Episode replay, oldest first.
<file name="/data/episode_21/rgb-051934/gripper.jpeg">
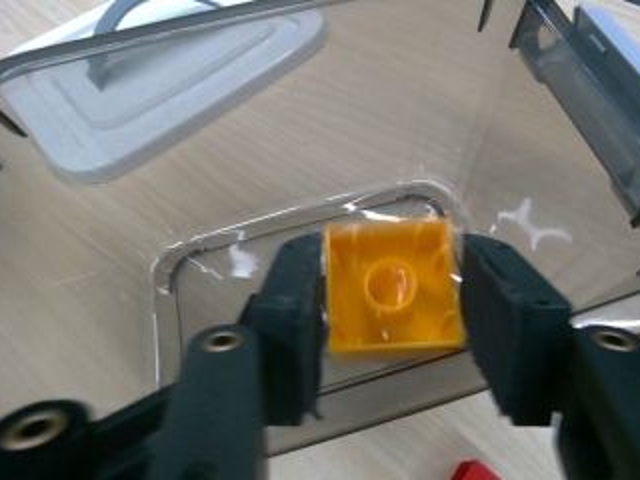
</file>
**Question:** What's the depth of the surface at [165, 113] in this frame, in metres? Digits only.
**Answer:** 0.209

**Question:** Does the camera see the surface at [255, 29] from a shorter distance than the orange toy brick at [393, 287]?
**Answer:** No.

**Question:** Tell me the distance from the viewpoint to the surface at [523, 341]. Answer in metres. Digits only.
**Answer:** 0.068

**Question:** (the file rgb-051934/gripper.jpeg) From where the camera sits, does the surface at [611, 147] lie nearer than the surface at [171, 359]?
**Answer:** Yes.

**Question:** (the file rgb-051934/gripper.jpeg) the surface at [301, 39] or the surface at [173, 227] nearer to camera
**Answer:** surface at [301, 39]

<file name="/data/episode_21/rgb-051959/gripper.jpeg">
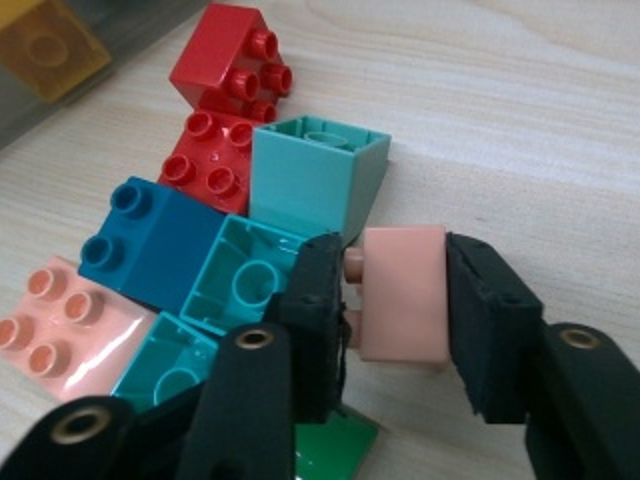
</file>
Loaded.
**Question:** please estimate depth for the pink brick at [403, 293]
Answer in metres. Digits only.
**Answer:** 0.095

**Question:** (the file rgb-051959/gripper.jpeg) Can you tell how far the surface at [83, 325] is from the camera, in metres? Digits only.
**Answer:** 0.129

